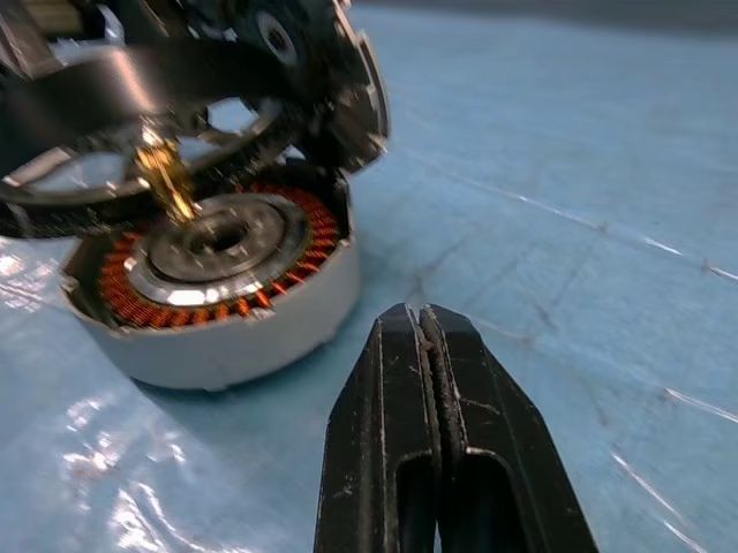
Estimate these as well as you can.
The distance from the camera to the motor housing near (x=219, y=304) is 13 centimetres.
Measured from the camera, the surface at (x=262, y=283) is 13 centimetres away.
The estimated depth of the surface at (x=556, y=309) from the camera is 15 centimetres.
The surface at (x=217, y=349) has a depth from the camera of 12 centimetres.
